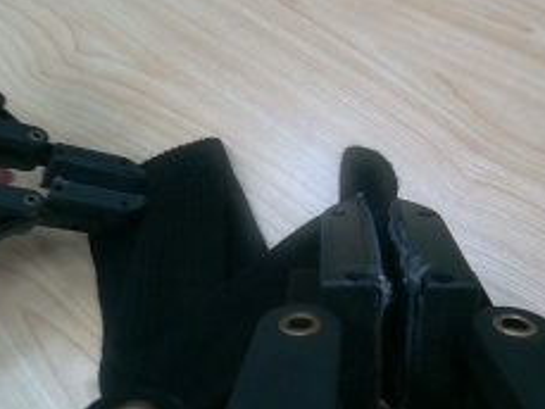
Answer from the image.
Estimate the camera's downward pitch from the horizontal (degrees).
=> 57 degrees
